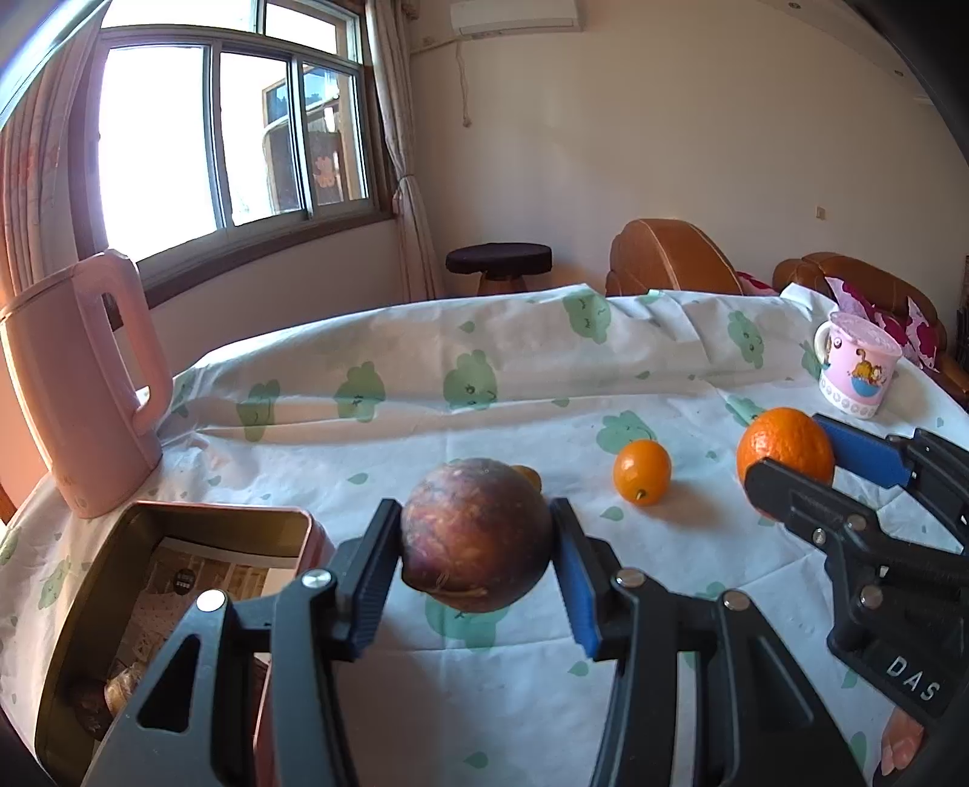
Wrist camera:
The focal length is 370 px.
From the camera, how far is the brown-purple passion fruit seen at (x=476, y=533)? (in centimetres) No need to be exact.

~9 cm

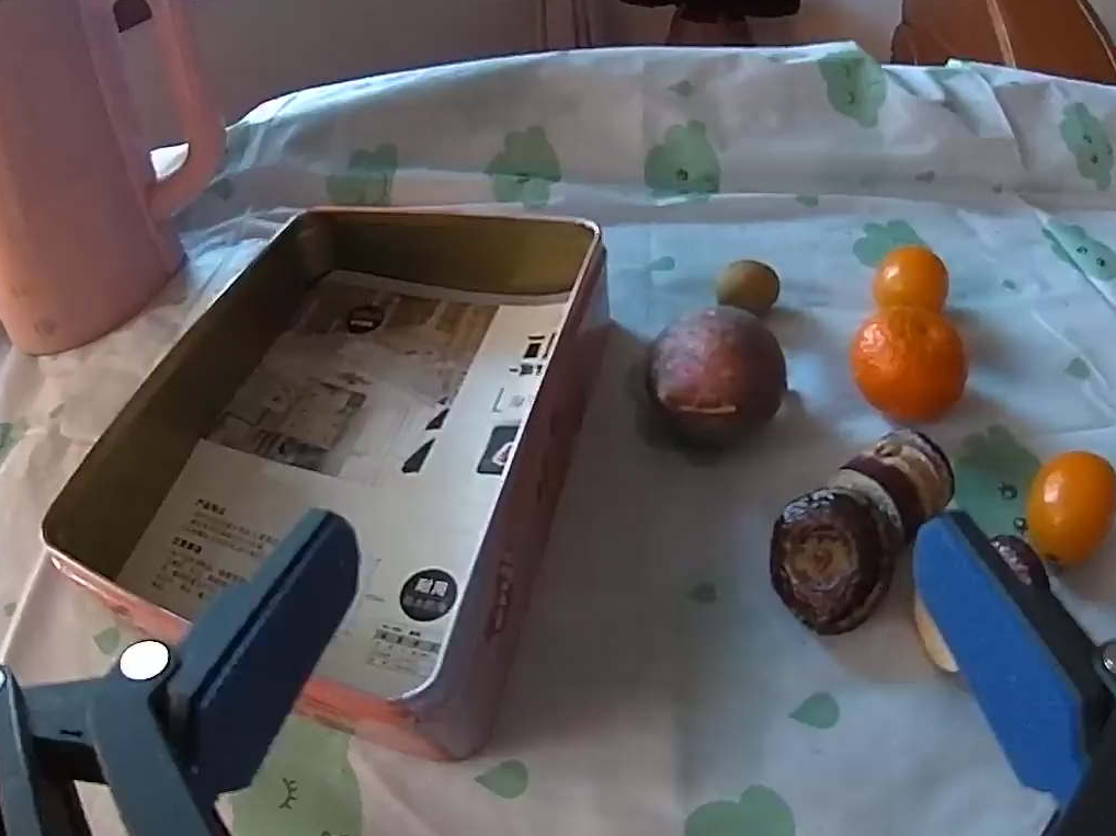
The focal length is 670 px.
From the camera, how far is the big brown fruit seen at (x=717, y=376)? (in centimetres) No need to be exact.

~21 cm

